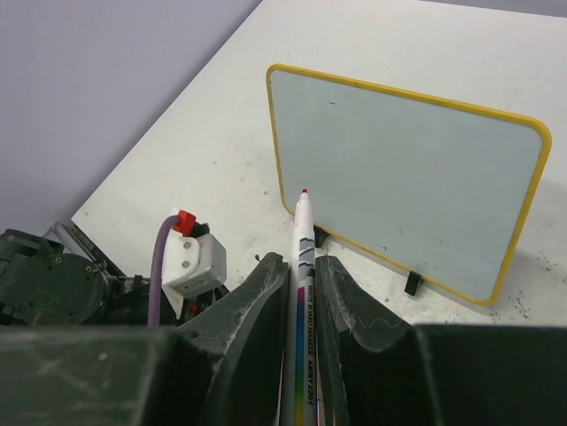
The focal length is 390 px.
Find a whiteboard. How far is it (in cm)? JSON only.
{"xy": [416, 164], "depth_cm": 36.6}
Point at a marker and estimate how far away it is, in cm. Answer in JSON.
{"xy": [299, 364], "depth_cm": 10.9}
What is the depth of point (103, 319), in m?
0.304
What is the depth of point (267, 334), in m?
0.070
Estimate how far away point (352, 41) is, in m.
0.712
